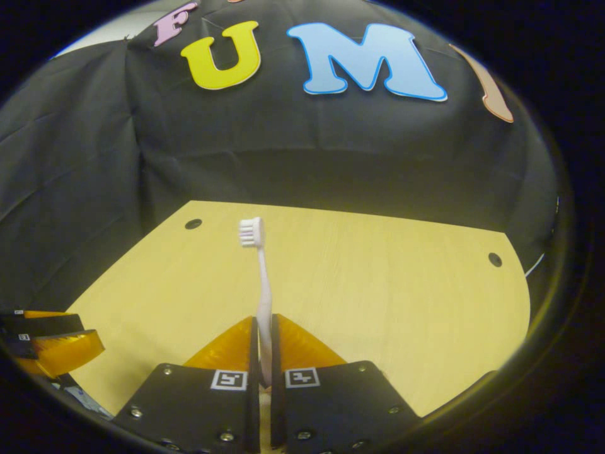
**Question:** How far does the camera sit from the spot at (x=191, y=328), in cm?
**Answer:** Estimated at 25.4 centimeters.

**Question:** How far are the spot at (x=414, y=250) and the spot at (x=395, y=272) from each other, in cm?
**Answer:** It's about 10.4 centimeters.

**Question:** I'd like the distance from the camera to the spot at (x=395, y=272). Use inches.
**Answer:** Roughly 14.5 inches from the viewpoint.

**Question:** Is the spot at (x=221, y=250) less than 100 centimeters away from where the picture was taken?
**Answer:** Yes

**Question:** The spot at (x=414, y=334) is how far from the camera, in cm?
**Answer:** Looks like 23.7 centimeters.

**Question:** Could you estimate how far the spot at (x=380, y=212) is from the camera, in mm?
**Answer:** That's 604 millimeters.

